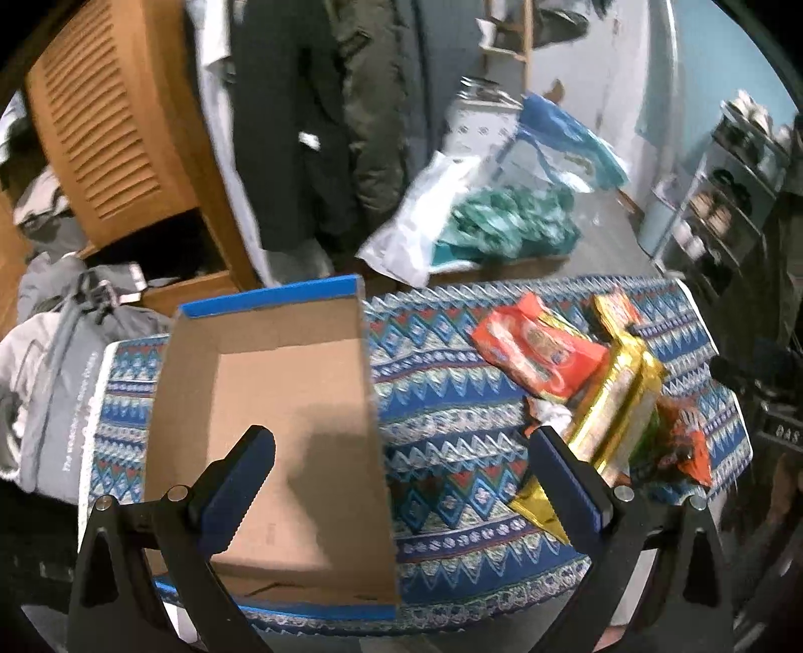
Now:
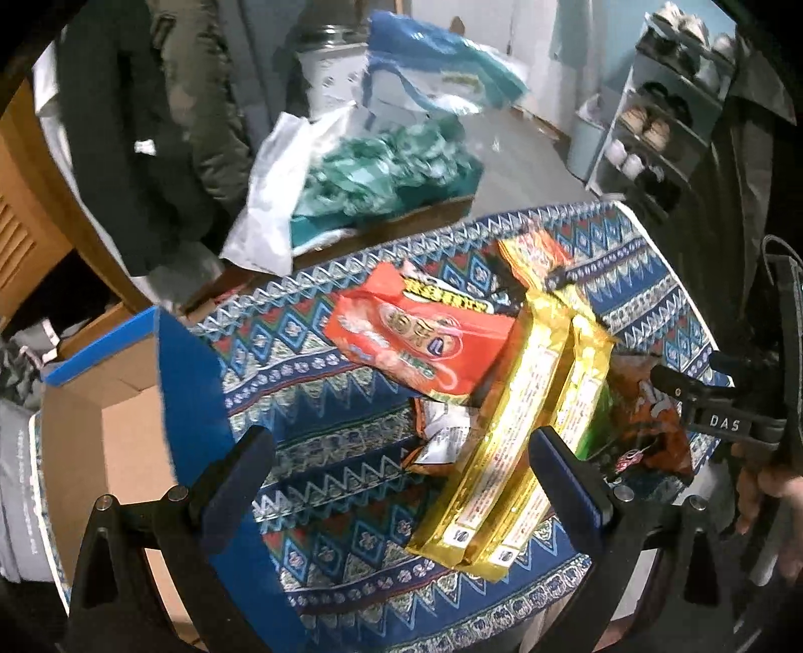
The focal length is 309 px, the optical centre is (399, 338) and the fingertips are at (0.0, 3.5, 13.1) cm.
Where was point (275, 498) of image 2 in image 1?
[410, 454]
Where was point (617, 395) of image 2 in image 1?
[662, 417]
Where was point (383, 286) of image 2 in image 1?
[528, 308]
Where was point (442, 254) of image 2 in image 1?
[553, 298]
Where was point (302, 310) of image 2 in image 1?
[451, 315]
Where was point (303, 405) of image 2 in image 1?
[450, 384]
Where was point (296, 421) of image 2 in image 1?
[443, 394]
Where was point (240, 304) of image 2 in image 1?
[399, 298]
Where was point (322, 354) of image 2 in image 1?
[464, 351]
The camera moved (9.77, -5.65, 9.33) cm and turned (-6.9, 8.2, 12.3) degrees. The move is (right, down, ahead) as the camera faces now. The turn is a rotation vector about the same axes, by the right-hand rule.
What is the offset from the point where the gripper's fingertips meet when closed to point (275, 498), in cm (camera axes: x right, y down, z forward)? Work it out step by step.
Match in image 1: (410, 454)
Lens distortion: too large to triangulate
Depth by eye ~ 22.8 cm
Right of the camera ~ -10.8 cm
Down from the camera ~ 14.0 cm
From the fingertips = (right, down, depth) - fingertips = (-10.8, 14.0, 22.8) - (0.0, 3.5, 13.1) = (-10.8, 10.5, 9.7) cm
Between the fingers? no
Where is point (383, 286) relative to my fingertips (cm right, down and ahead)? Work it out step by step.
Match in image 1: (528, 308)
Lens distortion: too large to triangulate
Depth by eye ~ 24.1 cm
Right of the camera = (x - centre x) * depth / focal length = (383 - 399) * 24.1 / 309 = -1.2 cm
Down from the camera = (y - centre y) * depth / focal length = (286 - 338) * 24.1 / 309 = -4.1 cm
From the fingertips = (right, down, depth) - fingertips = (-1.2, -4.1, 24.1) - (0.0, 3.5, 13.1) = (-1.2, -7.6, 11.0) cm
Between the fingers? no
